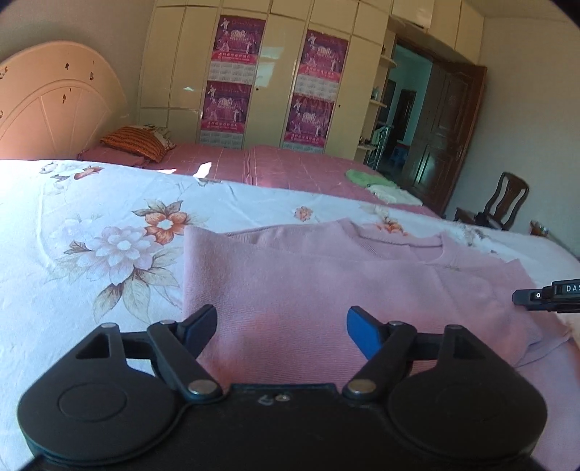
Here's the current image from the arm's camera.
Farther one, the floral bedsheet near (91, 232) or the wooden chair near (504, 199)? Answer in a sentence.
Between the floral bedsheet near (91, 232) and the wooden chair near (504, 199), the one lying at greater depth is the wooden chair.
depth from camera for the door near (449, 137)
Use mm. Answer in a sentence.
The distance between the lens and the door near (449, 137) is 2455 mm.
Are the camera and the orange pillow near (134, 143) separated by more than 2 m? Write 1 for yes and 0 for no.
0
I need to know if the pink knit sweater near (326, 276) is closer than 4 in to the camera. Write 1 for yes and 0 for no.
0
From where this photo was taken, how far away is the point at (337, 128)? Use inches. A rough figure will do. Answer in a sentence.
The point at (337, 128) appears at a camera distance of 89 in.
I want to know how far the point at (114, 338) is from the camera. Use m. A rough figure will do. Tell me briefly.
The point at (114, 338) is at a depth of 0.08 m.
